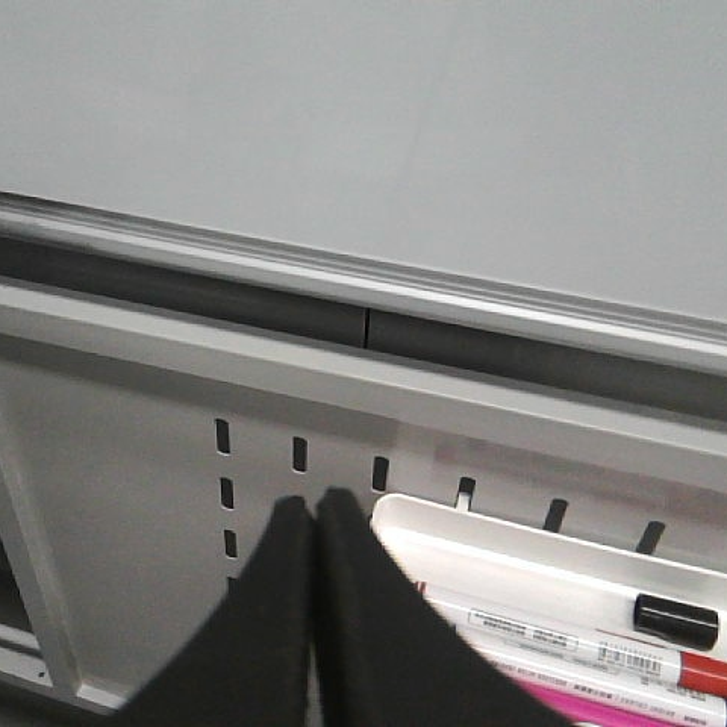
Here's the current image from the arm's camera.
1. Does a leftward nudge carry the whiteboard at pixel (589,150) away from the centre or toward the centre of the image?
toward the centre
2. Measuring x from the photo's centre, increasing to the right, is the whiteboard at pixel (589,150)'s horizontal error negative or positive?
positive
3. For someone facing the lens head-on, which arm, right or left, could reach the marker at pixel (609,652) without crossing their body?
left
